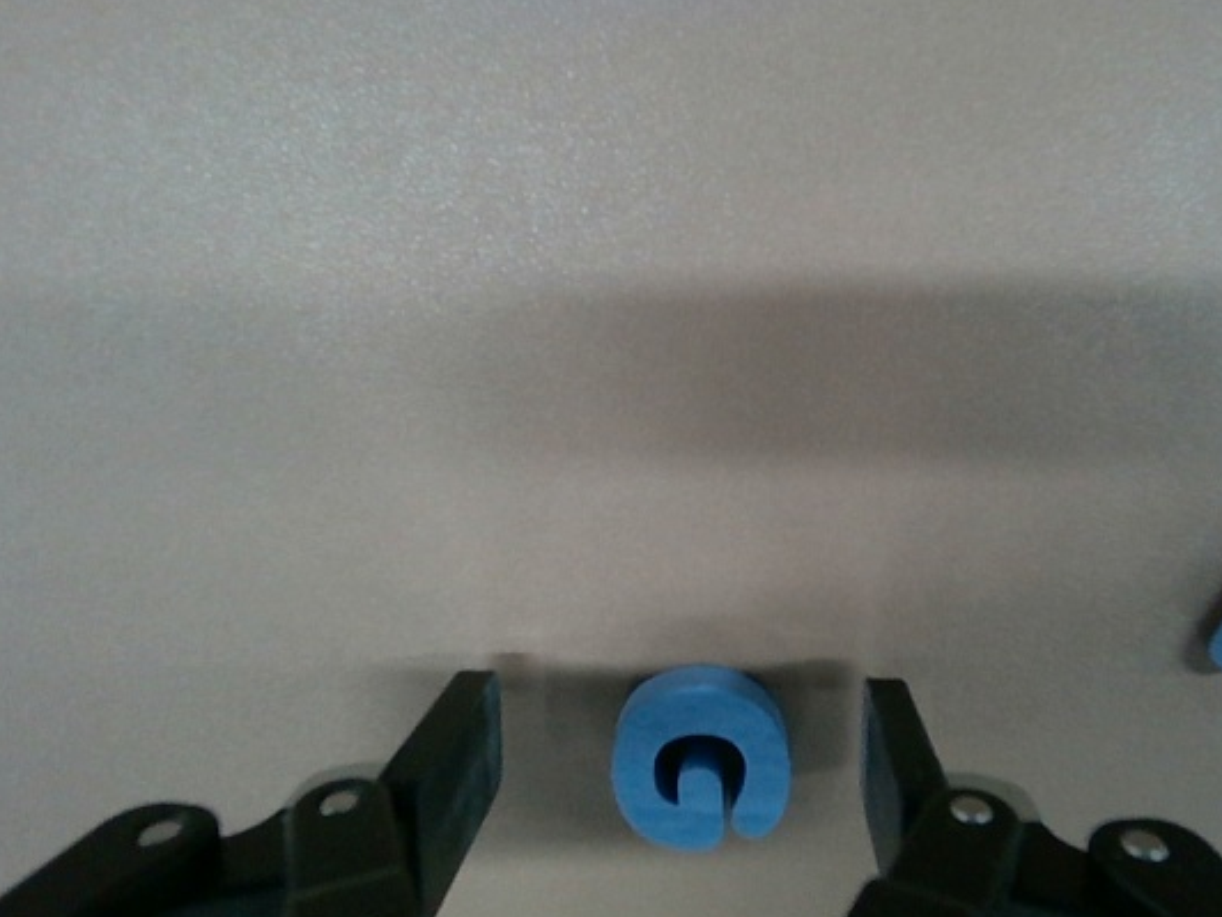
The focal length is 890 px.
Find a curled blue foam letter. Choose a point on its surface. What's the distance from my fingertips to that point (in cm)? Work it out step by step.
Where the fingertips would meet: at (679, 742), depth ~ 16.4 cm
Curled blue foam letter: at (699, 761), depth ~ 15.8 cm
Ahead = object depth - fingertip depth = 15.8 - 16.4 = -0.6 cm
Right of the fingertips ~ 0.4 cm
Down from the fingertips ~ 0.1 cm
Straight-line distance = sqrt(ahead**2 + right**2 + down**2) = sqrt((-0.6)**2 + 0.4**2 + 0.1**2) = 0.7 cm
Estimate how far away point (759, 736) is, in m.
0.15
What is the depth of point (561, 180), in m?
0.15
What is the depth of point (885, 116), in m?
0.15
